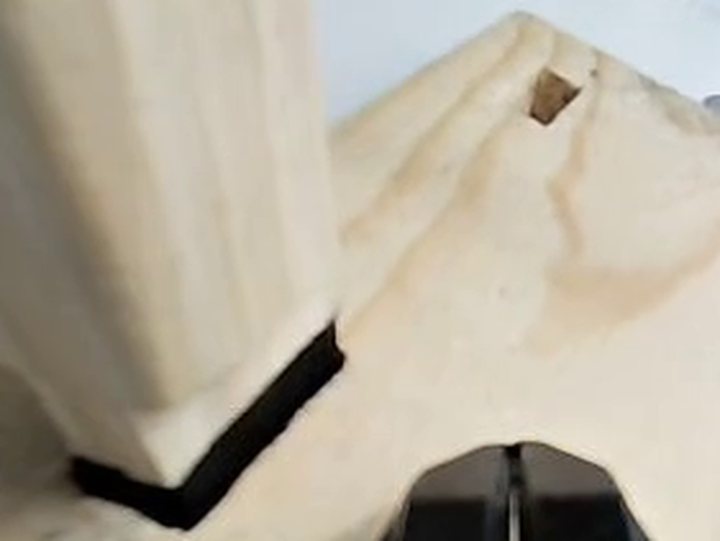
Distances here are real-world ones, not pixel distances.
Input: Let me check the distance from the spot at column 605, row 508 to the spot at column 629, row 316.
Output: My estimate is 7.6 centimeters.
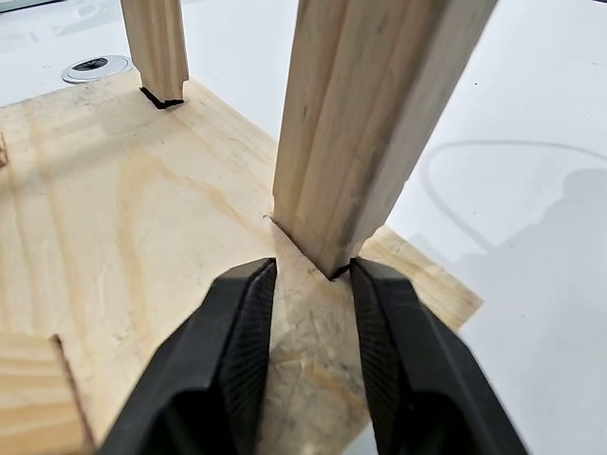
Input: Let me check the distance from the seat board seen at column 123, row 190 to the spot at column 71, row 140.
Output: My estimate is 5.5 centimeters.
